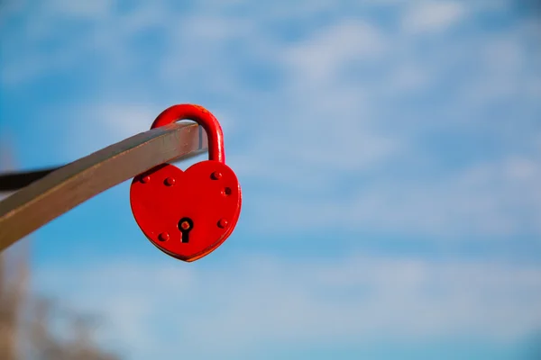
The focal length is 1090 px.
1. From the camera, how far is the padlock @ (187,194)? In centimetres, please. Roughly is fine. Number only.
53
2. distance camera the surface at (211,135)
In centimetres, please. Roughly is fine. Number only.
56
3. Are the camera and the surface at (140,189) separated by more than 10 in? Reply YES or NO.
YES.
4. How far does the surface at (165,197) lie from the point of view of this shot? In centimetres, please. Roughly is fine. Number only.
53
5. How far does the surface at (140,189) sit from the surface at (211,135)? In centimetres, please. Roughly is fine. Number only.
5
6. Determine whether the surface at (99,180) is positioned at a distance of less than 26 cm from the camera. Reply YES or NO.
NO.
